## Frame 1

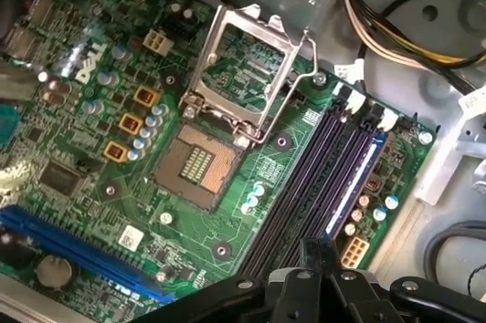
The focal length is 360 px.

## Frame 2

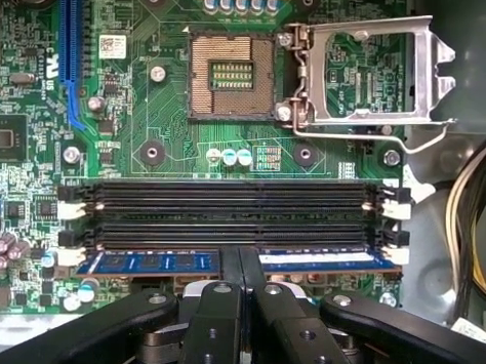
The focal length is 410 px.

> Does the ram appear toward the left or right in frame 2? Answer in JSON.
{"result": "left"}
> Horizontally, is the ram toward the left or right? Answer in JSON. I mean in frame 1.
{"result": "right"}
